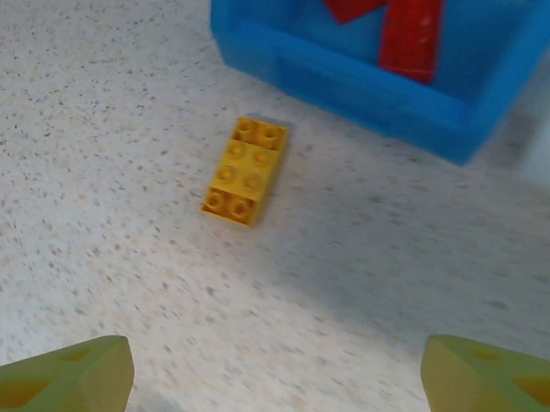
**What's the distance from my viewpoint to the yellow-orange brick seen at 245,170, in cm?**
22.2 cm.

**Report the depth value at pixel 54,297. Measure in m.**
0.235 m.

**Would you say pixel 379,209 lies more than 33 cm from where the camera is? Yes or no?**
No.

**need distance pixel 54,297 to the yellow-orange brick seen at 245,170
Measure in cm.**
14.2 cm.

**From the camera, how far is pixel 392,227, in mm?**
220 mm.

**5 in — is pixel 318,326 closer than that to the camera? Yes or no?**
No.

